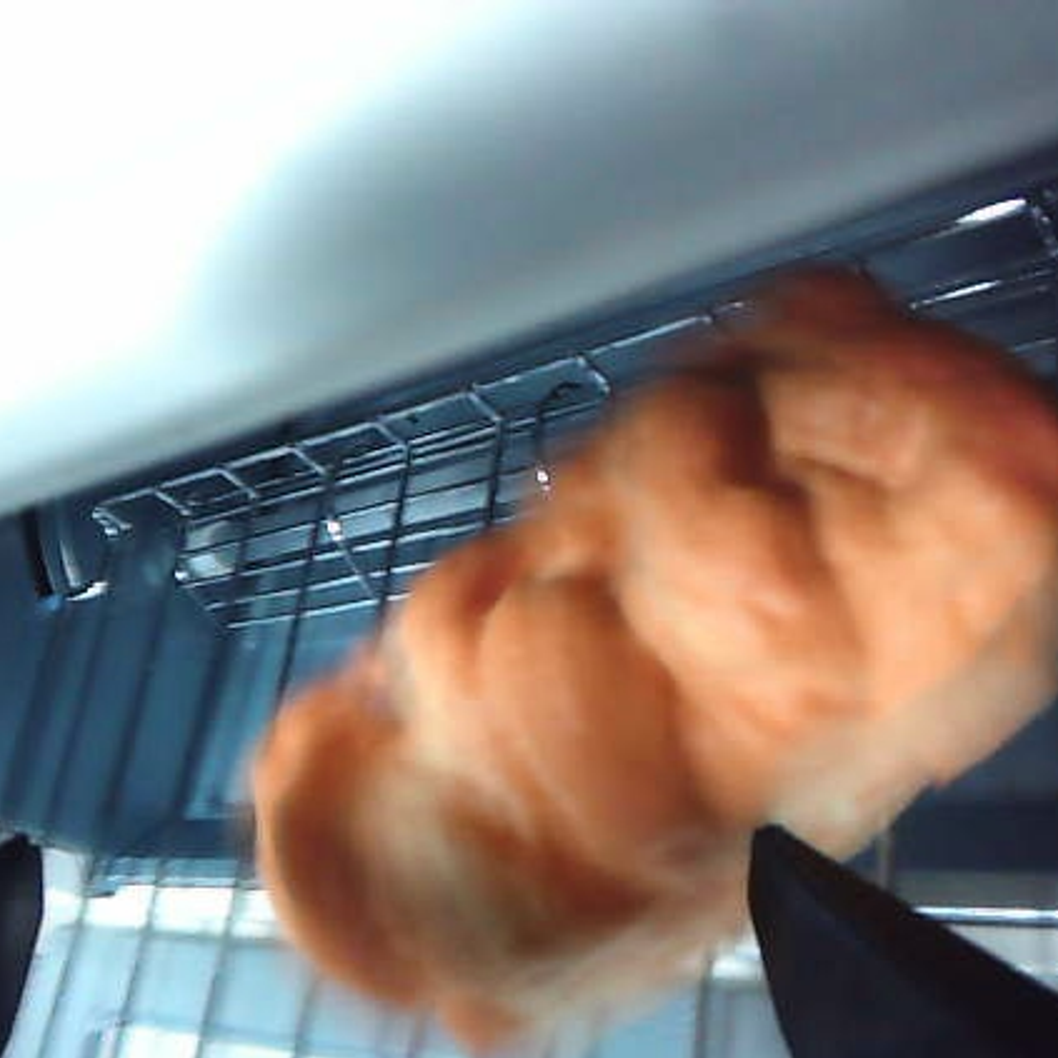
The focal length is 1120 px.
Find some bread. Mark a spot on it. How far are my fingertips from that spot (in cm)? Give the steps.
Where the fingertips would meet: at (404, 867), depth ~ 12.3 cm
Bread: at (701, 679), depth ~ 12.4 cm
Ahead = object depth - fingertip depth = 12.4 - 12.3 = 0.1 cm
Right of the fingertips ~ 3.3 cm
Down from the fingertips ~ -2.1 cm
Total distance = sqrt(ahead**2 + right**2 + down**2) = sqrt(0.1**2 + 3.3**2 + (-2.1)**2) = 3.9 cm
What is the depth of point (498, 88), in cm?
6.3
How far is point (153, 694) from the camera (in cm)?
30.5
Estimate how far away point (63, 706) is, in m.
0.285
